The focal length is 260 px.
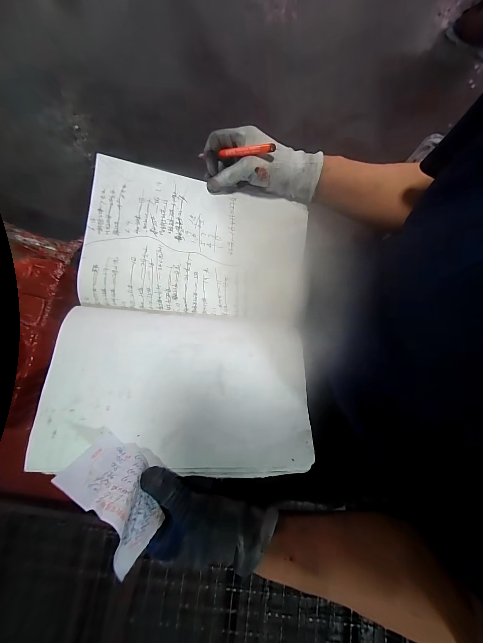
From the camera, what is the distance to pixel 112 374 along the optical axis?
0.291m

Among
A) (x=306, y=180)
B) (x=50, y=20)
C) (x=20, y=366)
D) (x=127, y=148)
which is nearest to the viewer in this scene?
(x=306, y=180)

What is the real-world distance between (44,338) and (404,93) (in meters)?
1.433

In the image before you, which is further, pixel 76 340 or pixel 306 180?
pixel 306 180

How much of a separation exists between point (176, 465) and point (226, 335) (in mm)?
153

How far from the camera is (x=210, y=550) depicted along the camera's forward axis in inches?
9.33

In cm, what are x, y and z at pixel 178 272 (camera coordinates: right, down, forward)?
(-8.5, -6.6, 34.8)

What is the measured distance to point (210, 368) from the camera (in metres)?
0.310

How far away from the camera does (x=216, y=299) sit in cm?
35.6

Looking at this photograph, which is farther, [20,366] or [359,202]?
[20,366]

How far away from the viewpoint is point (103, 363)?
0.293m

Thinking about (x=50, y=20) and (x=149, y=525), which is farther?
(x=50, y=20)

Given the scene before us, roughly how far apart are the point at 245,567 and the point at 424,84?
1515 millimetres

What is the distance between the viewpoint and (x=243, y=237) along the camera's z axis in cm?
36.5

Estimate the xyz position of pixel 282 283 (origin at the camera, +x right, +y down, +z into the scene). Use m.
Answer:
(0.058, -0.053, 0.357)

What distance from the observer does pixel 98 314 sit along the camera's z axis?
323 mm

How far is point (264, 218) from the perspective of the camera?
37.1cm

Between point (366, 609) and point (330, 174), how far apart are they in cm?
45.8

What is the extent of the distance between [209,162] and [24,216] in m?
0.832

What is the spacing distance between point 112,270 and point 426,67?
1391 mm

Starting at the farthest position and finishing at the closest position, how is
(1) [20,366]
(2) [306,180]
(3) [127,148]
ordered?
(3) [127,148]
(1) [20,366]
(2) [306,180]

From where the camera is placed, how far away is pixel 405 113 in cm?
97.8

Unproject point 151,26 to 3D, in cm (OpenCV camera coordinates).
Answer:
(-37.2, -122.4, 106.6)
